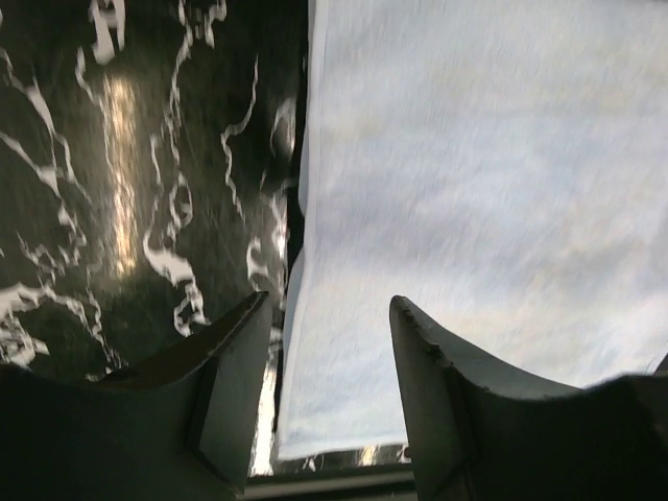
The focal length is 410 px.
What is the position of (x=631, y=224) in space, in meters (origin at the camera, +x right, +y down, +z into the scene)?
(0.217, -0.022, 0.295)

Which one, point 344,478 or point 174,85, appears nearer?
point 174,85

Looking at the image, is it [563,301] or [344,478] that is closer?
[563,301]

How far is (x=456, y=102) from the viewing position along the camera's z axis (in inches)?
8.81

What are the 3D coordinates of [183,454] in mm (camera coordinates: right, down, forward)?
(-25, 33, 67)

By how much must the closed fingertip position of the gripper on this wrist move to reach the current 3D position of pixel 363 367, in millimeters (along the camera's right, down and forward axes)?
(22, 61, 139)

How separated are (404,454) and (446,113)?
27.3 cm

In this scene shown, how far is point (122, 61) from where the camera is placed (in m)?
0.180

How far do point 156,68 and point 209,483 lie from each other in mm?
176

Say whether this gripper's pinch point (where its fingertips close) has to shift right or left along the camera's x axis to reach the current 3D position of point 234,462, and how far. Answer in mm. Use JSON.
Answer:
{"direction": "left", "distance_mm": 23}

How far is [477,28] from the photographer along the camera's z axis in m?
0.210

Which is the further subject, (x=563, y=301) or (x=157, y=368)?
(x=563, y=301)

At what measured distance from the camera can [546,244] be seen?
28.3 cm

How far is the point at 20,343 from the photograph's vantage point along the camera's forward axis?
0.728 ft

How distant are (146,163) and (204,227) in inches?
1.68

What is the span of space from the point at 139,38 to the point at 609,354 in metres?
0.411

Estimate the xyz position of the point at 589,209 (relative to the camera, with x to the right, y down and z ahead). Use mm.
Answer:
(176, -31, 279)

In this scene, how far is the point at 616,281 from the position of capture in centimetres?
31.5

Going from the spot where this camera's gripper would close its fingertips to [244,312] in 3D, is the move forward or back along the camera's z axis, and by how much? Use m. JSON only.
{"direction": "back", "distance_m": 0.030}

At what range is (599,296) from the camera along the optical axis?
318 mm

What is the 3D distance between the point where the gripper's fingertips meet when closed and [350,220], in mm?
98

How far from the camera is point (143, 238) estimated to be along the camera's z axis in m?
0.215

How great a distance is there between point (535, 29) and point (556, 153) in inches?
2.95

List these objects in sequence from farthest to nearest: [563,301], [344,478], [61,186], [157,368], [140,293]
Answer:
[344,478]
[563,301]
[140,293]
[61,186]
[157,368]

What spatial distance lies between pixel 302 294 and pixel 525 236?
156 mm

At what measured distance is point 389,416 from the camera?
31.6 centimetres

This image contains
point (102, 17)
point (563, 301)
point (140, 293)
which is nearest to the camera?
point (102, 17)
